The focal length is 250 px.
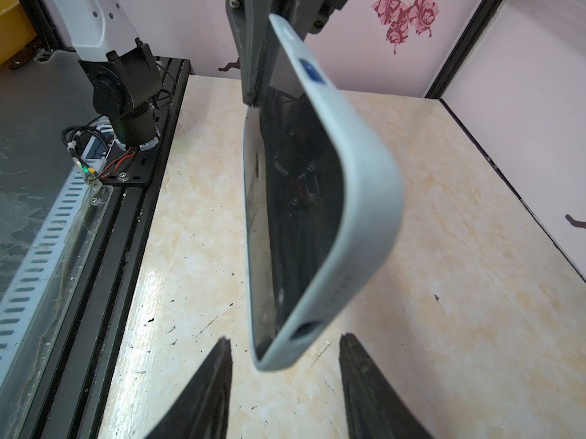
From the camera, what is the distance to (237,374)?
0.899 ft

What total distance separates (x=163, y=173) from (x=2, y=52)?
432 mm

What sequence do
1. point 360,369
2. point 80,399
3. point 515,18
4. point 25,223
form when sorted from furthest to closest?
point 515,18 → point 25,223 → point 80,399 → point 360,369

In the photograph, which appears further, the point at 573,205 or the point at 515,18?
the point at 515,18

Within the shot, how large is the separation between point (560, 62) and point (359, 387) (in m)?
0.742

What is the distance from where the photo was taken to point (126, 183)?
371 mm

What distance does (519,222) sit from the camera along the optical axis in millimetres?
492

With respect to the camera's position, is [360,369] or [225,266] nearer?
[360,369]

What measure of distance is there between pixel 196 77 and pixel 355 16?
0.418m

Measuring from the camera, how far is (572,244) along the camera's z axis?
0.482 m

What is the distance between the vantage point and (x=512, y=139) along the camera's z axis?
0.578 meters

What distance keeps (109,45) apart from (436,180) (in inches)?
22.89

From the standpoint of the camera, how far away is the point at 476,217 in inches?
18.80

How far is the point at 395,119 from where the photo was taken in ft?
2.042

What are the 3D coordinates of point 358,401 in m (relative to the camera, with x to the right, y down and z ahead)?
(0.020, 0.052, 0.078)

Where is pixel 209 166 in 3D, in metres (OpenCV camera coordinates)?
(-0.150, -0.090, 0.430)

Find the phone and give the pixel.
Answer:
(297, 182)

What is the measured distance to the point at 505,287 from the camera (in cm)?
40.1
